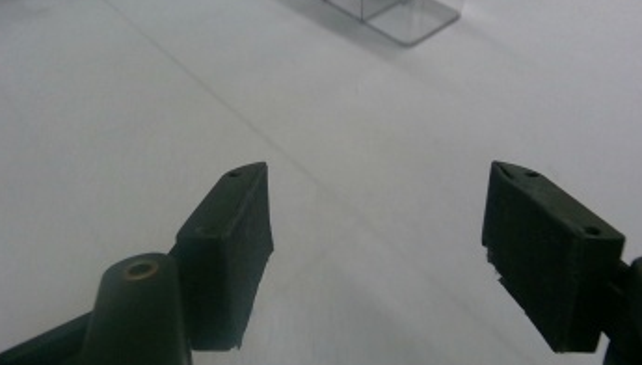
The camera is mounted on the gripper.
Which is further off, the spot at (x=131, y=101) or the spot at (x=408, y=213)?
the spot at (x=131, y=101)

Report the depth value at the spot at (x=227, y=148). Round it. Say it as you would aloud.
nine inches

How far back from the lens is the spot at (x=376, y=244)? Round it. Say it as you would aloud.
seven inches

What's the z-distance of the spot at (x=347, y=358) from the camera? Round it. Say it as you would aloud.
six inches

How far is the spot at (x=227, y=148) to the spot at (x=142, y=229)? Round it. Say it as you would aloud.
two inches

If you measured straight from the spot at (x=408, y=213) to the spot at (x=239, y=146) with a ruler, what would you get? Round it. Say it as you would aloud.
four inches

